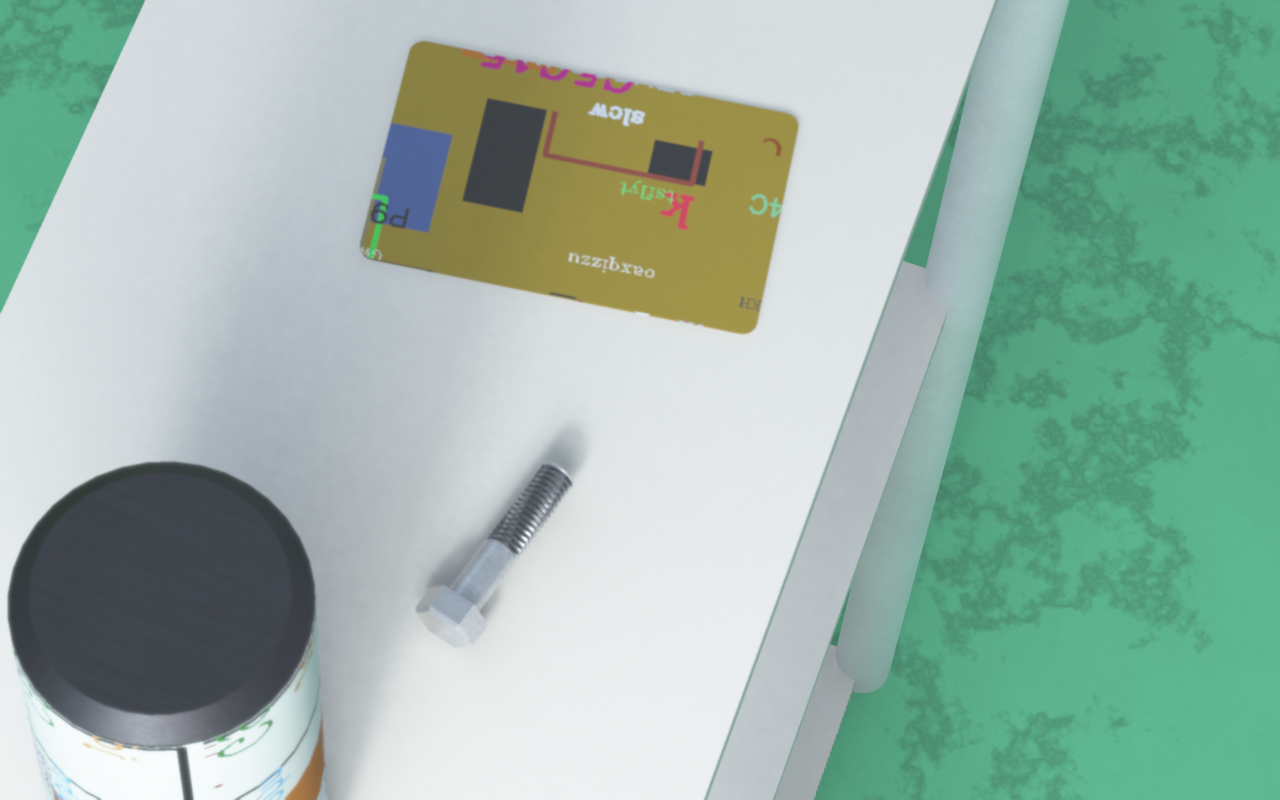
1. What is the distance between the camera and the bolt at (x=493, y=561)? (Unit: cm) Return JSON.
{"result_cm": 89.7}
2. The card at (x=581, y=187) — depth? (Unit: cm) Return JSON.
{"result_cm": 94.4}
3. what depth is the spot at (x=864, y=653) at
(Unit: cm) Return JSON.
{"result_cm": 151.3}
4. I'm trying to tell which is farther from the camera, the spot at (x=873, y=618) or the spot at (x=359, y=175). Return JSON.
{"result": "spot at (x=873, y=618)"}
